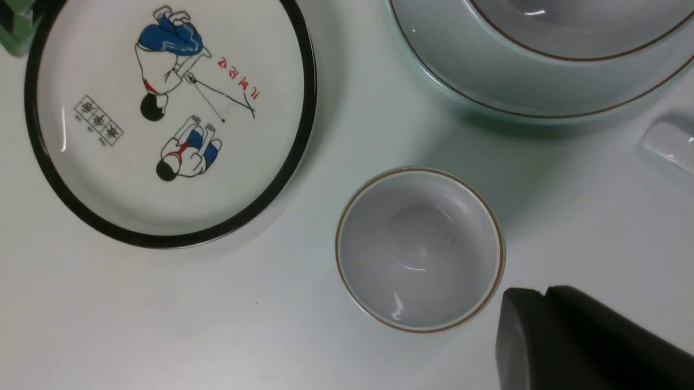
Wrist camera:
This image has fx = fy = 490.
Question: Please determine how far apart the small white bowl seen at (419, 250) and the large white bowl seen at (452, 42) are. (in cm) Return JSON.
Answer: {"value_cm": 11.6}

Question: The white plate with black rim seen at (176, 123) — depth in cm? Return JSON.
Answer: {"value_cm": 30.5}

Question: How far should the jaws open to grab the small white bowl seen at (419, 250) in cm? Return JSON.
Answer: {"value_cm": 7.2}

